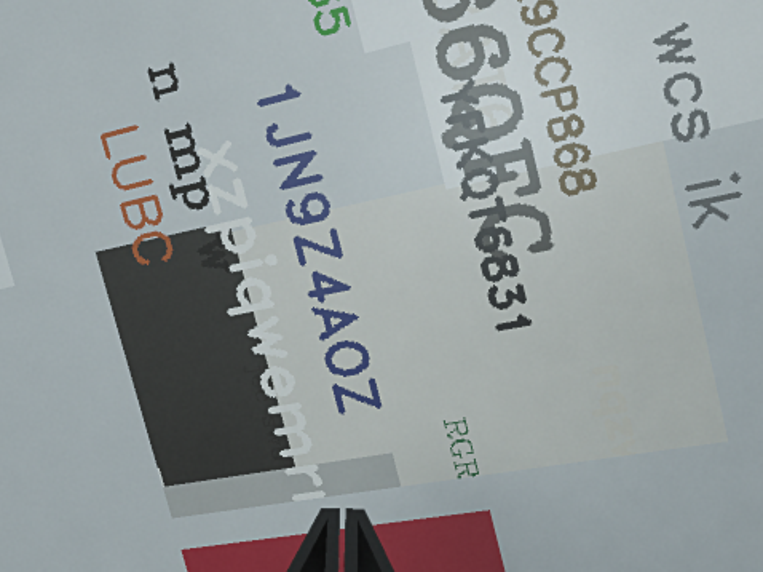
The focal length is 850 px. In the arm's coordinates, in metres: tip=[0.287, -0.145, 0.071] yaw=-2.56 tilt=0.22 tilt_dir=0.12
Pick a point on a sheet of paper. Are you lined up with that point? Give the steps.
Sheet of paper: at (361, 213)
Going straight down, the gripper lands at: (397, 389)
Gap right in the image: about -0.008 m
Gap up in the image: about 0.033 m
Image right, in the arm's axes = (cos(yaw), sin(yaw)) = (cos(-2.56), sin(-2.56)) = (-0.836, -0.549)
Image up, in the arm's axes = (-sin(yaw), cos(yaw)) = (0.549, -0.836)
Move = gap right * image right + gap up * image up = -0.008 * (-0.836, -0.549) + 0.033 * (0.549, -0.836) = (0.025, -0.023) m
Goal = tip + move = (0.287, -0.145) + (0.025, -0.023) = (0.312, -0.168) m
Length of the move = sqrt(0.025^2 + (-0.023)^2) = 0.034 m
Lined up (within 0.02 m)? 0.034 >= 0.02, so no
